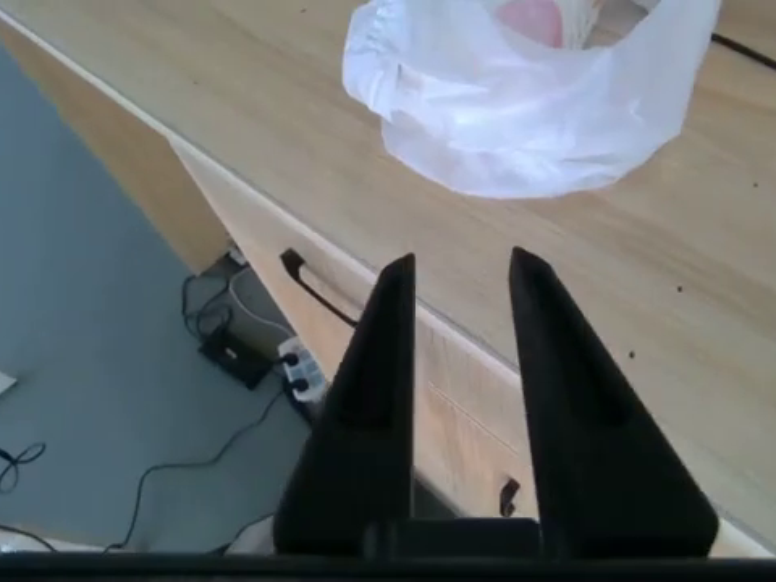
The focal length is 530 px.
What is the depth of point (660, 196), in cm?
35.6
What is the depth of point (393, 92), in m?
0.318
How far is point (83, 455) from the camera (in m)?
1.257
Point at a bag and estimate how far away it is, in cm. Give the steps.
Location: (522, 113)
Edges: (358, 99), (687, 99)
Size in the image = 687 - 358 = 329 px
Physical size ≈ 20.4 cm
Distance from the camera = focal length * physical size / size in the image = 530 * 20.4 / 329 = 32.9 cm
